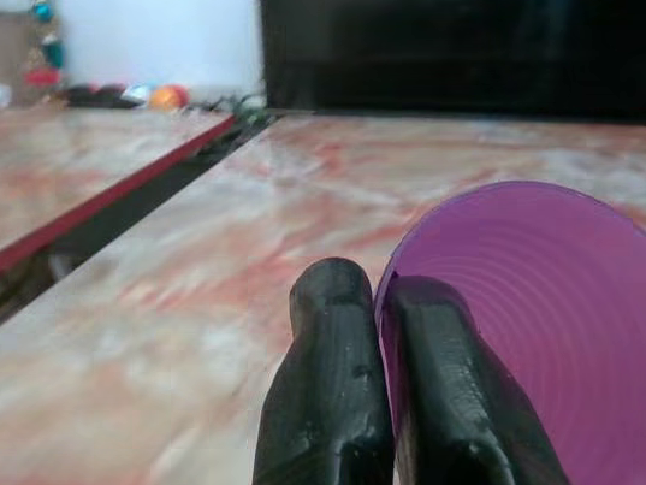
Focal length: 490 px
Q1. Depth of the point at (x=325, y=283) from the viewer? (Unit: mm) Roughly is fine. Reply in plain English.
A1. Estimated at 89 mm.

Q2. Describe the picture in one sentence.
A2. Two dark gripper fingers pinch the rim of a purple cup above a reddish, marble-patterned surface, with a black panel and some blurry clutter behind.

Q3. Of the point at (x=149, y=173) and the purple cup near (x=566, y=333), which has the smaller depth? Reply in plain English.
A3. Closer: the purple cup near (x=566, y=333)

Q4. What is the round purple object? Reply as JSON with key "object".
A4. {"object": "cup"}

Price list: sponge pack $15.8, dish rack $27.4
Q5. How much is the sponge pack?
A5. $15.8

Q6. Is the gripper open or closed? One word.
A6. Closed

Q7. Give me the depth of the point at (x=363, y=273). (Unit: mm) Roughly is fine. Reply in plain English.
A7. I'd say 100 mm.

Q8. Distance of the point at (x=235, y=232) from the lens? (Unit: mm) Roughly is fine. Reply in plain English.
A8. 466 mm from the camera.

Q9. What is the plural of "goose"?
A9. Geese

